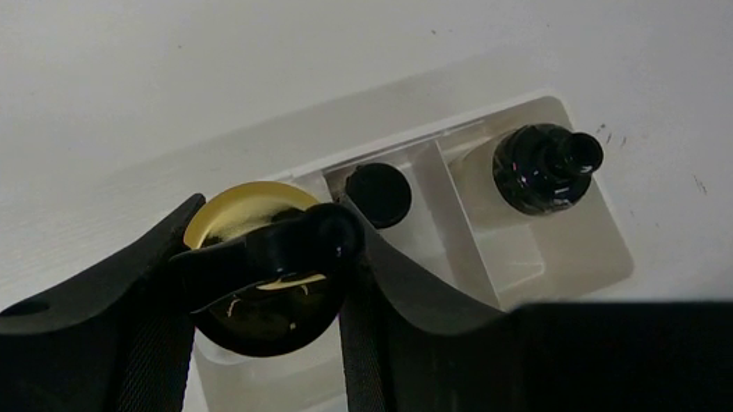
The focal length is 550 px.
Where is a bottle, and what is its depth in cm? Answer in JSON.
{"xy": [533, 171], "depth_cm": 33.5}
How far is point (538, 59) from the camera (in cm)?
48.9
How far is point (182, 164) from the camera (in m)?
0.440
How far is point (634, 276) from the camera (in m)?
0.354
